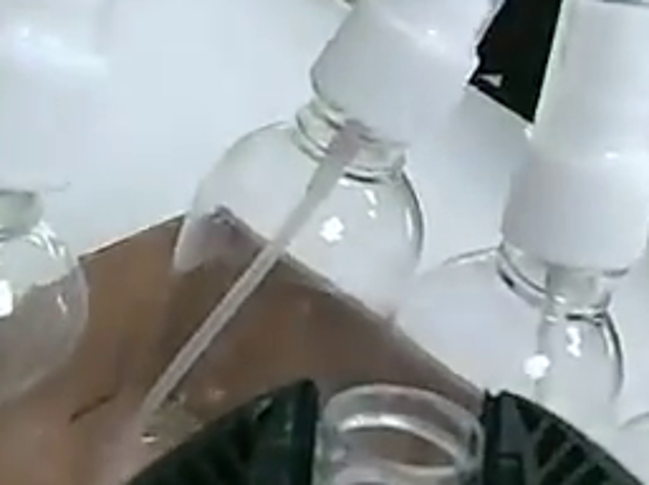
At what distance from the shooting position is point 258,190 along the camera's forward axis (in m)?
0.196

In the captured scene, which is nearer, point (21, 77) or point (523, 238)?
point (21, 77)

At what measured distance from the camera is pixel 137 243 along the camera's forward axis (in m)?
0.238

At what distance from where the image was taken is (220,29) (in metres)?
0.416

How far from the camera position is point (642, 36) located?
178 mm

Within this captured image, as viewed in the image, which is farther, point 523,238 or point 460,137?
point 460,137

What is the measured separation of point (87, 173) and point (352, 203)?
5.86 inches

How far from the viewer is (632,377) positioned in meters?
0.337

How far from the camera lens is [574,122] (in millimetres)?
184

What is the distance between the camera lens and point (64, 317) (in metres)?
0.154

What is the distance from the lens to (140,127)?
348 mm

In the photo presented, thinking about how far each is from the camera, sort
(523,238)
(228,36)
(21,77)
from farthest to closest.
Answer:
1. (228,36)
2. (523,238)
3. (21,77)

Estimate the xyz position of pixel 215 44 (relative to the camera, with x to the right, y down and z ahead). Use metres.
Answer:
(-0.038, -0.070, 0.406)

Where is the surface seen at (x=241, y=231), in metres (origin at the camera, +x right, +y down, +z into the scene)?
(-0.014, -0.002, 0.200)

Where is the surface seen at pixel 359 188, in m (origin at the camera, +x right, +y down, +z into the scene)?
(0.006, -0.009, 0.190)

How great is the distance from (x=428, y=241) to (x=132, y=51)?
0.380 feet

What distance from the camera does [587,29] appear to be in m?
0.181

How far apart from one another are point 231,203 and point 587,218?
61mm

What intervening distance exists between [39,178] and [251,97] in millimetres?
253

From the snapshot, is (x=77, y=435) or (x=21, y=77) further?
(x=77, y=435)

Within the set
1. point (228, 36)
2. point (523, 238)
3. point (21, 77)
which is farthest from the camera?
point (228, 36)

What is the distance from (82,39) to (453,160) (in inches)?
11.01

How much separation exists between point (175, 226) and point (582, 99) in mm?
99
